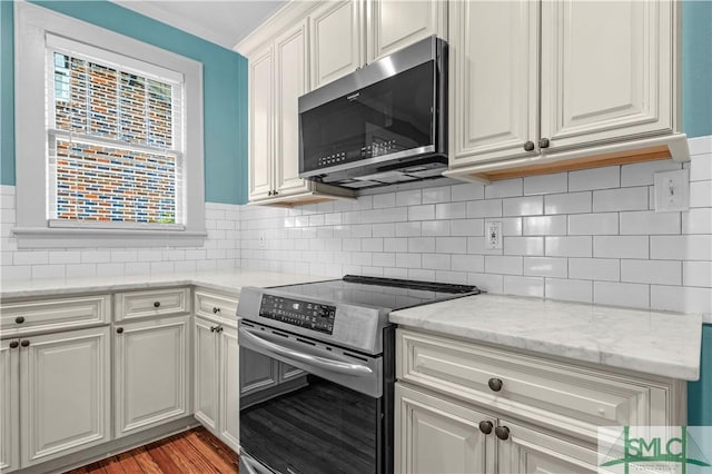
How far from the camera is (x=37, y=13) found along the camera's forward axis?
7.57ft

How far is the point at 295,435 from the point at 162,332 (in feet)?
3.90

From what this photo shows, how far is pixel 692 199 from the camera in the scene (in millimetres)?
1227

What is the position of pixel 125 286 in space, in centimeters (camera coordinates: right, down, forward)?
(-127, 27, 211)

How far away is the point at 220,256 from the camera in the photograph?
10.5ft

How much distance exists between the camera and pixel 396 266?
2.08 meters

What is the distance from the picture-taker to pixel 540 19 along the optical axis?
4.10 feet

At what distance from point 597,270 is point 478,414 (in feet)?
2.46

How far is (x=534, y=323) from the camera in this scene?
3.69 ft

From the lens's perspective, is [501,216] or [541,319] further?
[501,216]

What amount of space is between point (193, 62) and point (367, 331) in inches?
109

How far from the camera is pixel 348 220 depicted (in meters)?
2.35

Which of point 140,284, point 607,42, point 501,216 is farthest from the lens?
point 140,284

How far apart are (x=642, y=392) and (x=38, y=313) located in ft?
7.92

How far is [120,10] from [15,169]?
1.30 m

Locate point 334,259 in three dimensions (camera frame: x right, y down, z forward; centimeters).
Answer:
(-14, 15, 244)

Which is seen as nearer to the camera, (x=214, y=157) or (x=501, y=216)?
(x=501, y=216)

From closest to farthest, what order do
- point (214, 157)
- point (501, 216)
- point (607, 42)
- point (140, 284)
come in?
point (607, 42) < point (501, 216) < point (140, 284) < point (214, 157)

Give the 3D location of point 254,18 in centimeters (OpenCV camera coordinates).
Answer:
(-76, -164, 286)

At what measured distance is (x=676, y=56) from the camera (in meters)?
1.02

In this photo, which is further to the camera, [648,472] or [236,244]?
[236,244]

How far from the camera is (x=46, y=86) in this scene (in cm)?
236

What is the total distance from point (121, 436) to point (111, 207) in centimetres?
146
